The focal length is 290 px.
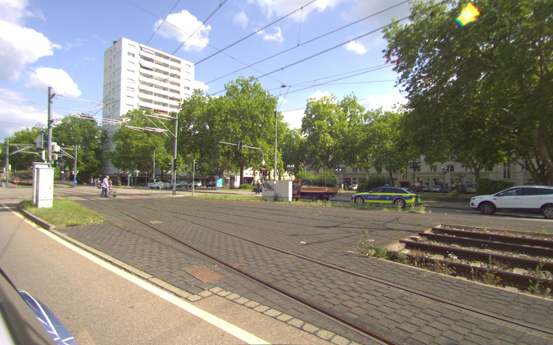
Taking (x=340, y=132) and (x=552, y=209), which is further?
(x=340, y=132)

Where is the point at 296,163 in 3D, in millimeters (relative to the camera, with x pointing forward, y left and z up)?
(73687, -6211, 2044)

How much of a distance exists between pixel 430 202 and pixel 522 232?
18.4 metres

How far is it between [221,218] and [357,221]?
17.0 feet

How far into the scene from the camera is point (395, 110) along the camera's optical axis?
62.7 meters

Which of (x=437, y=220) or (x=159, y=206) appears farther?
(x=159, y=206)

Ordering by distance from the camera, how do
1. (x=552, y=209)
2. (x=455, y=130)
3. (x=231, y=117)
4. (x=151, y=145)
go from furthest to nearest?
(x=151, y=145), (x=231, y=117), (x=455, y=130), (x=552, y=209)

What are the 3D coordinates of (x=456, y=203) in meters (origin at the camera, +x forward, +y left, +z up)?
(24.94, -16.03, -2.69)

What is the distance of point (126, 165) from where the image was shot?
75.8 metres

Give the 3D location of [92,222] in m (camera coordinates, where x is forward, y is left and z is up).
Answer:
(9.27, 5.82, -1.58)

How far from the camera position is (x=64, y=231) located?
7.91 metres

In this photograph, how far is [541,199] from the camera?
1487cm

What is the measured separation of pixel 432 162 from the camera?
5976cm

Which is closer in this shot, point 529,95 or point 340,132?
point 529,95

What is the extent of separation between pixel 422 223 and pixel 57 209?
1482 cm

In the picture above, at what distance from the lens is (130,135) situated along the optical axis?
74323mm

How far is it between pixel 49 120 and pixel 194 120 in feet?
91.6

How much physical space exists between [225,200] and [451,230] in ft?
52.1

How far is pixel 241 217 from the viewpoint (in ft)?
37.6

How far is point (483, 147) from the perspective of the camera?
37.6m

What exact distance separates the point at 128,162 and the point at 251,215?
243 ft

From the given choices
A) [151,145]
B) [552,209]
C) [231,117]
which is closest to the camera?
[552,209]

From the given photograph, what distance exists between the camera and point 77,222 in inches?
346
